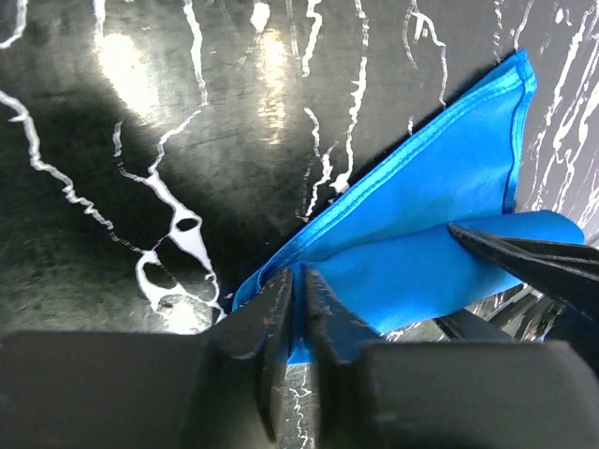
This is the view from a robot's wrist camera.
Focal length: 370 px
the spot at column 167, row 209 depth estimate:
0.111 metres.
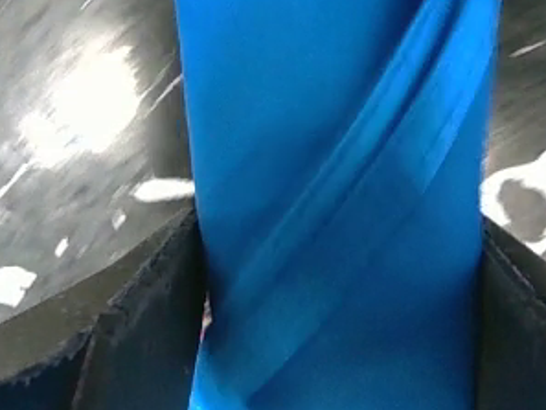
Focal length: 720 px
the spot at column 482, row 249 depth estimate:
0.117 metres.
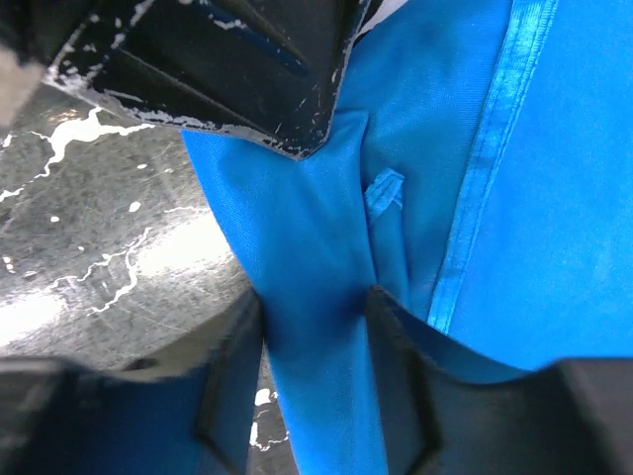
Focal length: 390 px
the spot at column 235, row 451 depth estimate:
0.099 metres.
